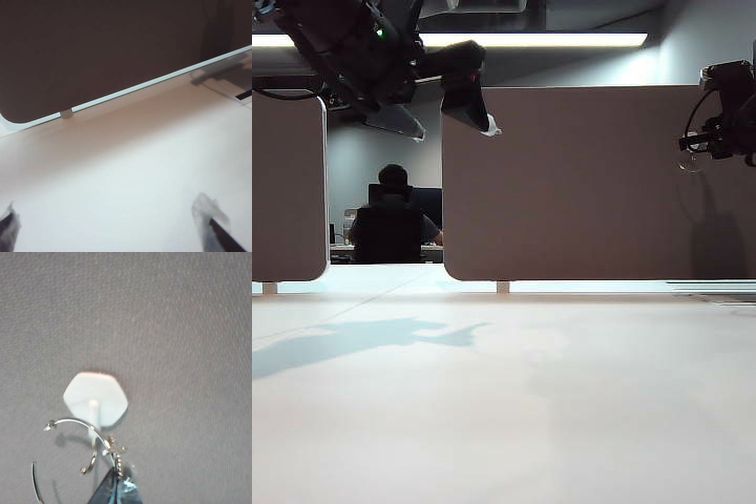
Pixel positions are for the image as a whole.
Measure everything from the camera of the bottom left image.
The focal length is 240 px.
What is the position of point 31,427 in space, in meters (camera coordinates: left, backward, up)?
(0.055, -0.144, -0.029)

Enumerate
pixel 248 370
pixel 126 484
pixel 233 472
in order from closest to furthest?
pixel 126 484, pixel 248 370, pixel 233 472

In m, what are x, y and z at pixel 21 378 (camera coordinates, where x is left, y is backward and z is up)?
(0.054, -0.129, 0.000)

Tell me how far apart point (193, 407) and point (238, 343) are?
3.8 centimetres

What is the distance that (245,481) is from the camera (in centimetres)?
13.6

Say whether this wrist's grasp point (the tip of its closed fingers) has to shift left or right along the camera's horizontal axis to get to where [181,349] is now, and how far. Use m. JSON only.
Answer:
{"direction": "right", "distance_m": 0.027}

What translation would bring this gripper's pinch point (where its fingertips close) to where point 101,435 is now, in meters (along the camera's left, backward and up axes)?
(0.012, -0.039, 0.005)

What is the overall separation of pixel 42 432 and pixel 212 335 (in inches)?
4.27

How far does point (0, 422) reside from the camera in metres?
0.145

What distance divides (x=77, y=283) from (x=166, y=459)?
4.09 inches

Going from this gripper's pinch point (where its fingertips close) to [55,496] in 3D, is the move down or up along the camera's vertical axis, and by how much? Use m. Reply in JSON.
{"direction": "down", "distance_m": 0.044}

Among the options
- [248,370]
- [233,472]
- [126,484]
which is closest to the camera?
[126,484]

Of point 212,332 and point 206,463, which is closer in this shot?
point 212,332

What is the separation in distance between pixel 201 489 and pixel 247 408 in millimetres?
63

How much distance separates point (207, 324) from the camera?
10.0 cm

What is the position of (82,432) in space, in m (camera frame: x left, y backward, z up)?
(0.025, -0.139, -0.031)

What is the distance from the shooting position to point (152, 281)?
0.096m

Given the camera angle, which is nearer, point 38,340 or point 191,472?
point 38,340

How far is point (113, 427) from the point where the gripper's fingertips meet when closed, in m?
0.039

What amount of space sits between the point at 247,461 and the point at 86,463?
0.094m

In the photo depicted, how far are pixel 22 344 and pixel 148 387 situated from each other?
0.211 feet

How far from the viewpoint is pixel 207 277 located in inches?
3.62

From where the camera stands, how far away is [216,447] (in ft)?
0.420

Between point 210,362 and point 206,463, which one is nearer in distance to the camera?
point 210,362

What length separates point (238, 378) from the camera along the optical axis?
10.8 cm

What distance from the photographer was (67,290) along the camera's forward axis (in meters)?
0.104

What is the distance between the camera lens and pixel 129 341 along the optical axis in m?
0.109
